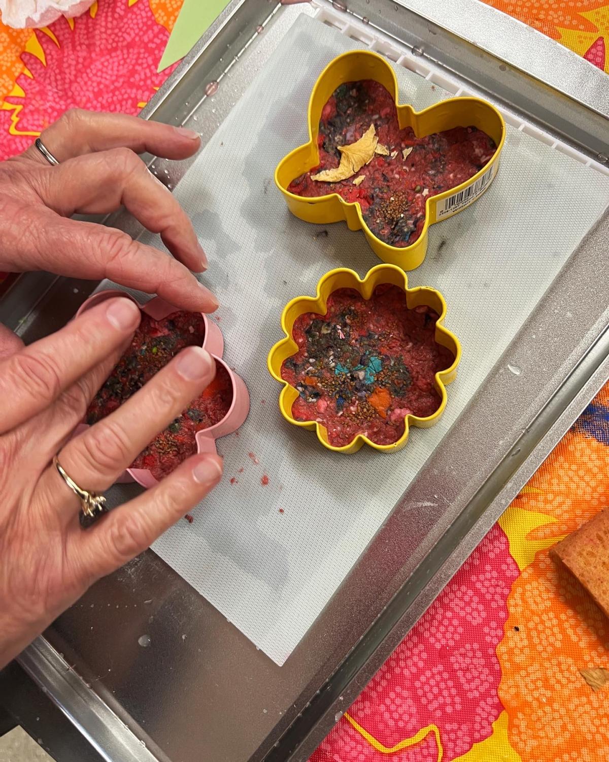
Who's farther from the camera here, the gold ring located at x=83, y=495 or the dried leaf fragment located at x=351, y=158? The dried leaf fragment is more distant.
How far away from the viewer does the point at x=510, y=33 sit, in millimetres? 298 mm, roughly.
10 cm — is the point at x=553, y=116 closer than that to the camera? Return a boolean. False
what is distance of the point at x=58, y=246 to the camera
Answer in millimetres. 259 mm or so.
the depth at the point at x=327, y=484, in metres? The point at x=327, y=484 sits about 0.286 m away.
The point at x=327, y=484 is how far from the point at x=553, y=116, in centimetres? It's about 15.4 cm.
